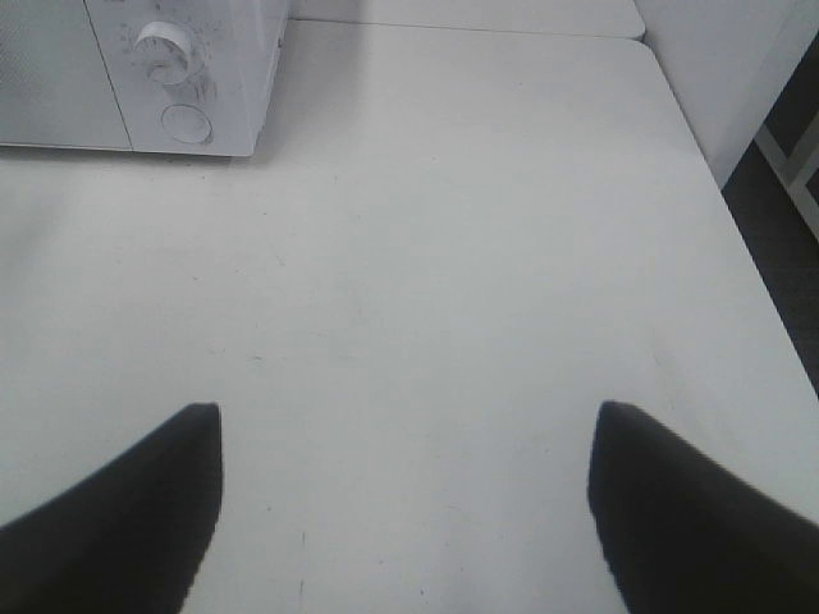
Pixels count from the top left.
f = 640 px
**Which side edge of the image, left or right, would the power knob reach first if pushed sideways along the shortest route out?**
left

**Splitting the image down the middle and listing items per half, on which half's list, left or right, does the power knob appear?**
left

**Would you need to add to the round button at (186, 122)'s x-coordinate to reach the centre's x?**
yes

